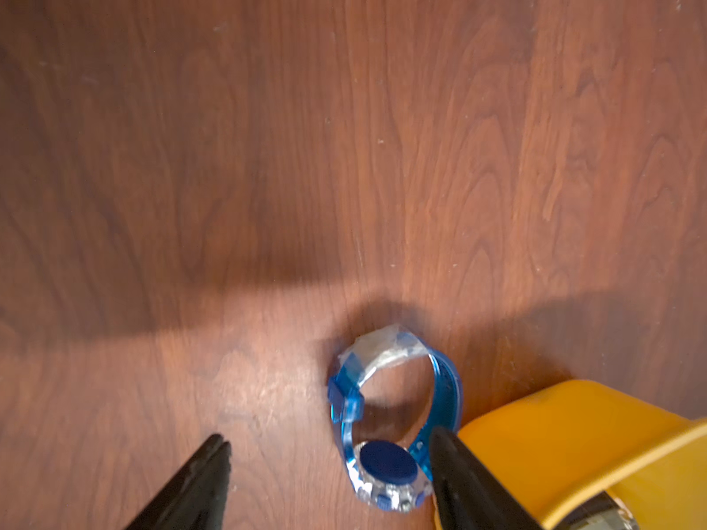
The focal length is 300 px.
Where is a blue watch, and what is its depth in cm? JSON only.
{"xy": [388, 467], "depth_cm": 14.7}
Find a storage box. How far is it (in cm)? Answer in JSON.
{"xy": [604, 441], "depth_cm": 14.0}
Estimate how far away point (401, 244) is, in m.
0.148
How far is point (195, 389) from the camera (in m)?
0.134
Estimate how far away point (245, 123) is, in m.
0.118
